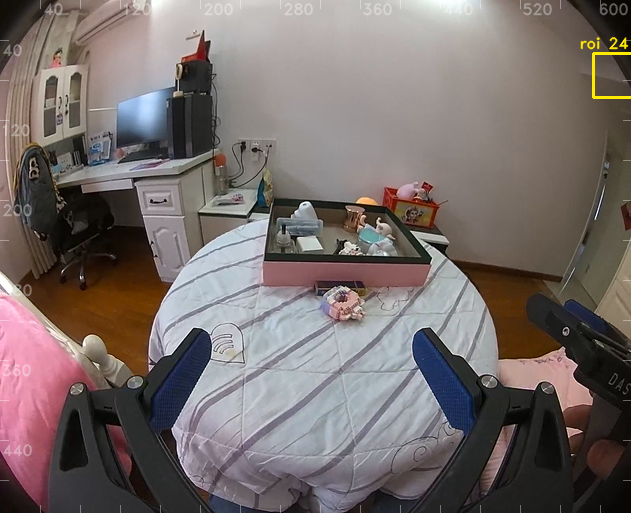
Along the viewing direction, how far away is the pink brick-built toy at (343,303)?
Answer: about 329 millimetres
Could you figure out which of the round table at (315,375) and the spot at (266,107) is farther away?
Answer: the spot at (266,107)
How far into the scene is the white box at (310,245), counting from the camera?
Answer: about 440 millimetres
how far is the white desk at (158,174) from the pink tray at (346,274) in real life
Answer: about 1096 millimetres
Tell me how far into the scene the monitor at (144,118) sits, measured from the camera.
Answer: about 1123 millimetres
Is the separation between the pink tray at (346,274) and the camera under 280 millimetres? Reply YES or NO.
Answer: NO
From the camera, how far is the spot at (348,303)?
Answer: about 327 millimetres
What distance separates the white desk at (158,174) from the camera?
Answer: about 975 millimetres
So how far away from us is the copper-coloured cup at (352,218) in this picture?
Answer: about 535 millimetres
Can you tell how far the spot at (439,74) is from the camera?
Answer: about 1049 millimetres
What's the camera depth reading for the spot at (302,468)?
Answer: about 167 millimetres
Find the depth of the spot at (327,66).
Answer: about 1110 millimetres
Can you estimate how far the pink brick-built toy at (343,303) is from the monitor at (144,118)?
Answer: about 1704 millimetres
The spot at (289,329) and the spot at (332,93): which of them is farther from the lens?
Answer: the spot at (332,93)
